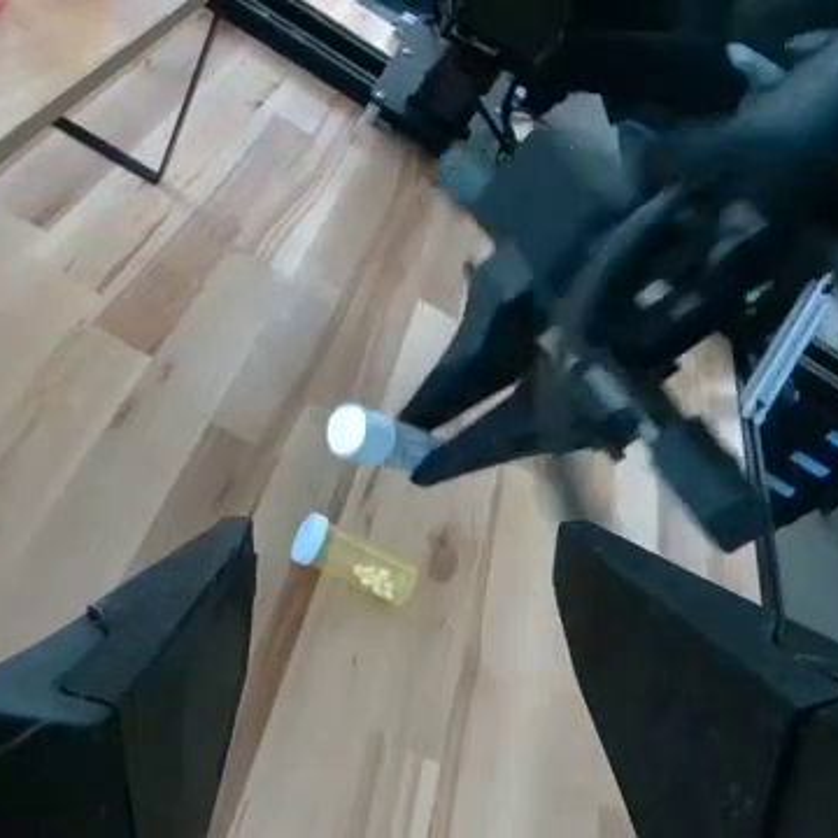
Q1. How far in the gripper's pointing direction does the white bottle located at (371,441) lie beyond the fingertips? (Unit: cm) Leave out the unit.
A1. 14.9

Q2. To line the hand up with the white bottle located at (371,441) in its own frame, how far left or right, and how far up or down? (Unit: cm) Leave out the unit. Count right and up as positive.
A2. (-0.4, -4.0)

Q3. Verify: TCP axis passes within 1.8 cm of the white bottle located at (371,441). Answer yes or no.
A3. no

